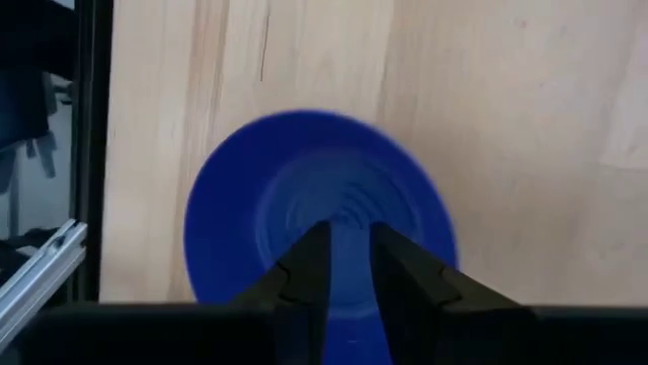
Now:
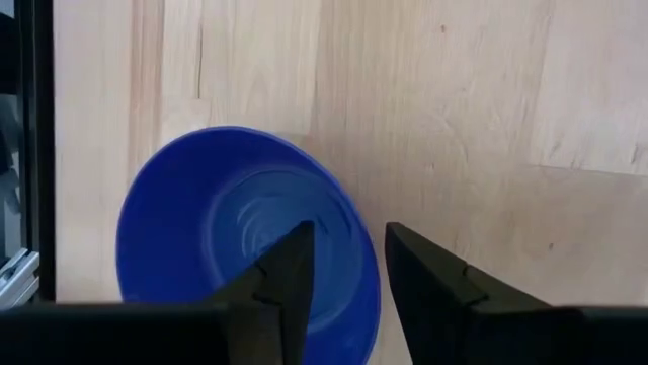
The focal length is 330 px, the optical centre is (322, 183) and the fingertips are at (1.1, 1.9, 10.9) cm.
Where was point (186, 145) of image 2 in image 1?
[256, 129]
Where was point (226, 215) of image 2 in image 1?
[282, 198]
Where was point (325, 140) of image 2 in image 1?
[391, 128]
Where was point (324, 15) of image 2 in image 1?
[398, 5]
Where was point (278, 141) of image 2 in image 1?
[350, 120]
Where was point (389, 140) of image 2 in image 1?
[458, 132]
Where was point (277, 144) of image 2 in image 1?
[348, 124]
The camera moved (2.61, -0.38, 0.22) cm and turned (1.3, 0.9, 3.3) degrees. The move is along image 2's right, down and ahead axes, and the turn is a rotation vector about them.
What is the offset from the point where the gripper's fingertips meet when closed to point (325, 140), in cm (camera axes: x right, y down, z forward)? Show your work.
Match in image 1: (391, 128)
Lens distortion: small
Corrected for the turn = (391, 128) rotated by (-1.3, -0.9, -3.3) degrees = (382, 132)
Shift in x = 382 − 325 = 57 px
Pixels from centre = 382 − 322 = 60 px
Depth = (focal length × move right − pixels from centre × move ahead) ÷ shift = (330 × 2.61 − 60 × 0.22) ÷ 57 = (861.3 − 13.2) ÷ 57 = 848.1 ÷ 57 = 14.9 cm
Right of the camera = (x − centre x) × depth ÷ focal length = (325 − 322) × 14.9 ÷ 330 = 0.1 cm
Down from the camera = (y − centre y) × depth ÷ focal length = (140 − 183) × 14.9 ÷ 330 = -1.9 cm
Offset = (right, down, depth) − fingertips = (0.1, -1.9, 14.9) − (1.1, 1.9, 10.9) = (-1.0, -3.8, 4.0) cm
Between the fingers? no
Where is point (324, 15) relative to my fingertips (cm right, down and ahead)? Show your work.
Match in image 1: (398, 5)
Lens distortion: small
Corrected for the turn = (398, 5) rotated by (-1.3, -0.9, -3.3) degrees = (382, 11)
Shift in x = 382 − 324 = 58 px
Pixels from centre = 382 − 322 = 60 px
Depth = (focal length × move right − pixels from centre × move ahead) ÷ shift = (330 × 2.61 − 60 × 0.22) ÷ 58 = (861.3 − 13.2) ÷ 58 = 848.1 ÷ 58 = 14.6 cm
Right of the camera = (x − centre x) × depth ÷ focal length = (324 − 322) × 14.6 ÷ 330 = 0.1 cm
Down from the camera = (y − centre y) × depth ÷ focal length = (15 − 183) × 14.6 ÷ 330 = -7.4 cm
Offset = (right, down, depth) − fingertips = (0.1, -7.4, 14.6) − (1.1, 1.9, 10.9) = (-1.0, -9.3, 3.7) cm
Between the fingers? no
